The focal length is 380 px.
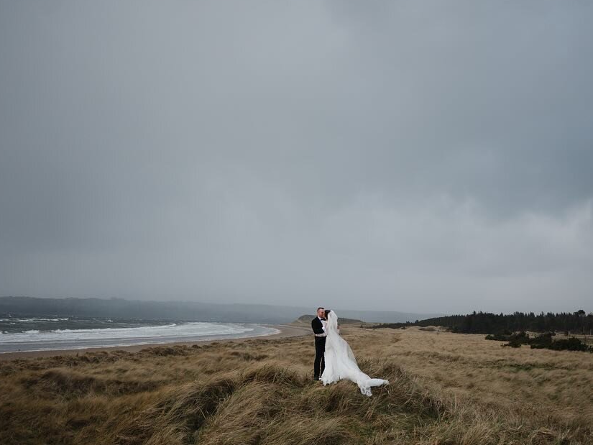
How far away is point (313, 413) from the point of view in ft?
22.6

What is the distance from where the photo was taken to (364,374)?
8.61 m

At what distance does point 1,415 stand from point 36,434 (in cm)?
126

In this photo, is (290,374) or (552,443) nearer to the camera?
(552,443)

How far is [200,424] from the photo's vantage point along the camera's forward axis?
23.6 ft

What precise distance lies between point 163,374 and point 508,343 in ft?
98.5

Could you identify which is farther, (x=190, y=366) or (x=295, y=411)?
(x=190, y=366)

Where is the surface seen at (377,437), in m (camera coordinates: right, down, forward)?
(1.25, 3.29, 5.71)

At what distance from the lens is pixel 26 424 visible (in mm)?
8142

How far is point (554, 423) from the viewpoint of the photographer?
7279 millimetres

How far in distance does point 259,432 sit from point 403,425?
2434 millimetres

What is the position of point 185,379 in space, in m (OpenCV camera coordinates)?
(-4.29, 6.18, 14.98)

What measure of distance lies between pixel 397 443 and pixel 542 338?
36.8m

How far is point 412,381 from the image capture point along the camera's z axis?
8298mm

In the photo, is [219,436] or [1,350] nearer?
[219,436]

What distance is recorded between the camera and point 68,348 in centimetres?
3521

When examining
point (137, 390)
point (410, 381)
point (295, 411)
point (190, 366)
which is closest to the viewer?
point (295, 411)

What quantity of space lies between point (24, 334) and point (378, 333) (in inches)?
1868

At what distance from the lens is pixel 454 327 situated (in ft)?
247

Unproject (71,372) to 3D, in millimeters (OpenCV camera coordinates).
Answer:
(-8115, 5491, 14044)

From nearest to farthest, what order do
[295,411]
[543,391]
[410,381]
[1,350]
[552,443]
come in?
[552,443], [295,411], [410,381], [543,391], [1,350]

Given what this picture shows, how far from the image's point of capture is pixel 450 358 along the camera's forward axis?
2259cm

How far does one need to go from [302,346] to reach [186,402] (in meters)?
27.4
